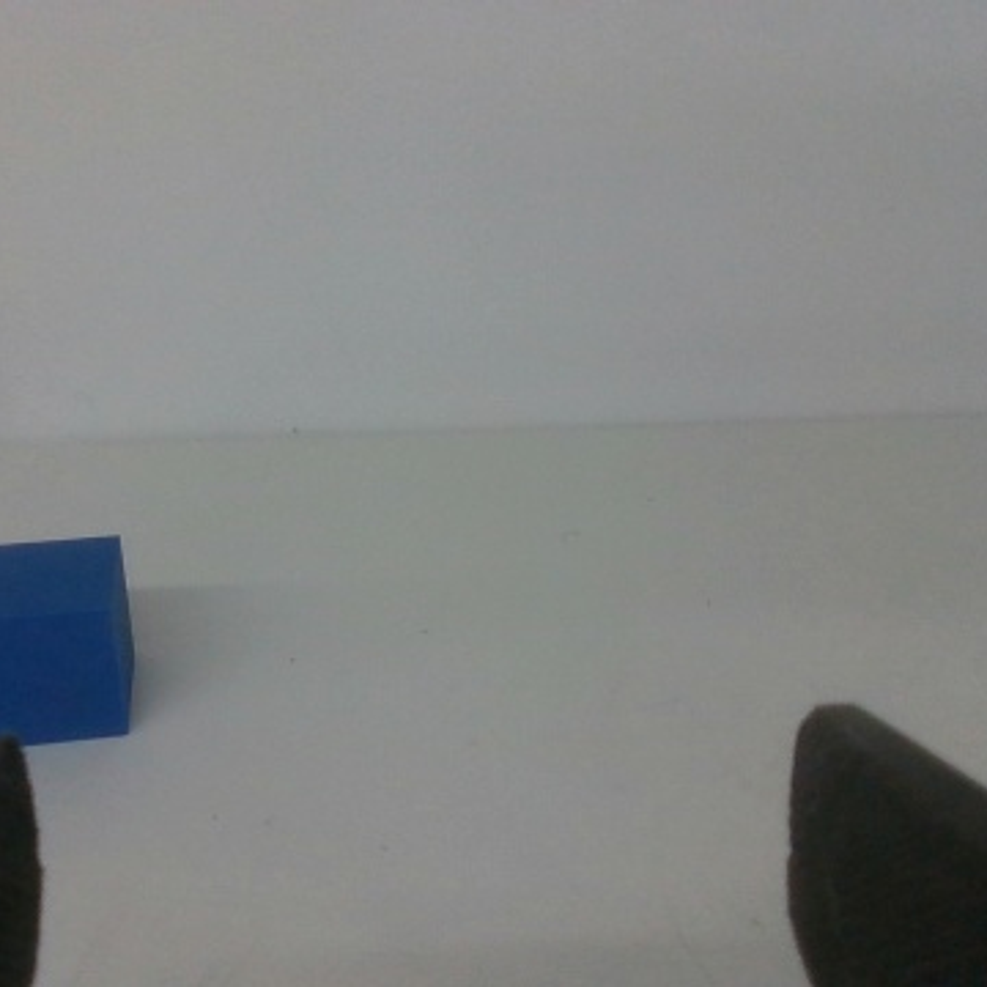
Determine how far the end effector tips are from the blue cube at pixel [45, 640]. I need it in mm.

~306mm

